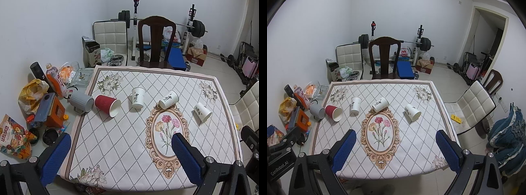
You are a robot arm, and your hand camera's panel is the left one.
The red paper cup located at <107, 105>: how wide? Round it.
3 in.
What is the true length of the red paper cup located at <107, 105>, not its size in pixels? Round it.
5 in.
